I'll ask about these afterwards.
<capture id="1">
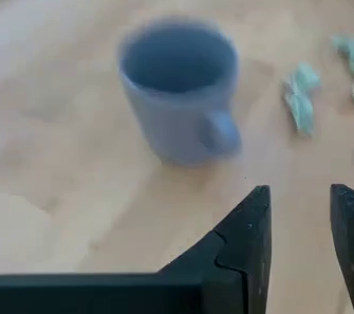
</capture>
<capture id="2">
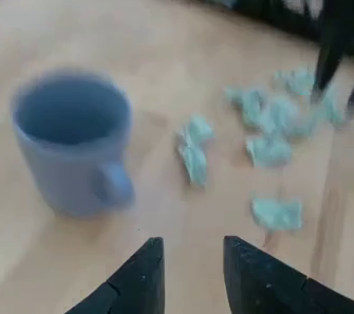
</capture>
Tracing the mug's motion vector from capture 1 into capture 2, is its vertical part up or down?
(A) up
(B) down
(B) down
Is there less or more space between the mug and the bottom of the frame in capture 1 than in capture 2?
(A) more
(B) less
(A) more
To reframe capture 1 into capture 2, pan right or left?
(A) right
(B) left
(A) right
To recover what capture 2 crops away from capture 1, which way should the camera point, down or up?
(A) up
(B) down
(B) down
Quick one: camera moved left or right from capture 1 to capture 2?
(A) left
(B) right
(B) right
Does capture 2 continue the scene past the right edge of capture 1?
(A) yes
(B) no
(A) yes
